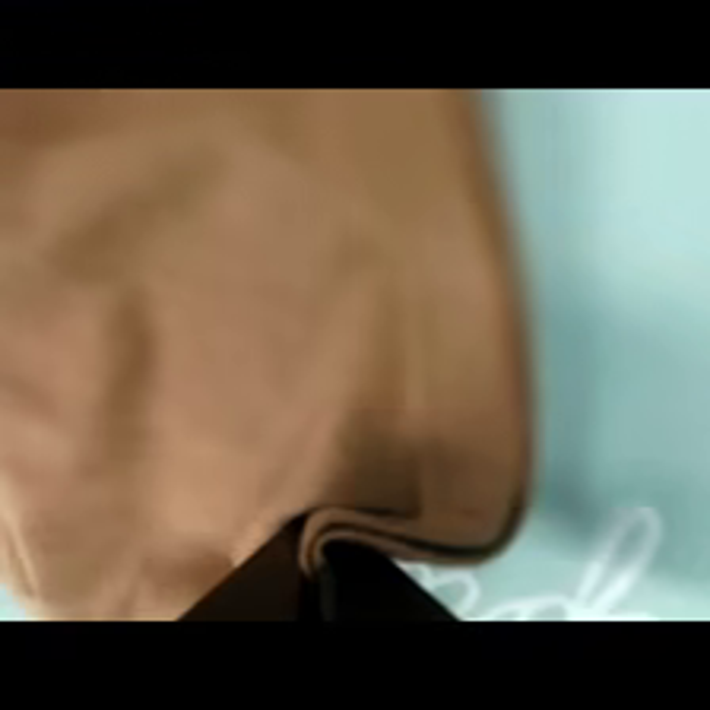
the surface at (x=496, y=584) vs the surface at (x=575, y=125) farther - the surface at (x=496, y=584)
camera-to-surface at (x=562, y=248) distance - 12.0 cm
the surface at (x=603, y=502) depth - 14.1 cm
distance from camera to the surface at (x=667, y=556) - 13.9 cm
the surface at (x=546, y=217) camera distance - 12.0 cm
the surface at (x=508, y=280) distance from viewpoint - 12.9 cm
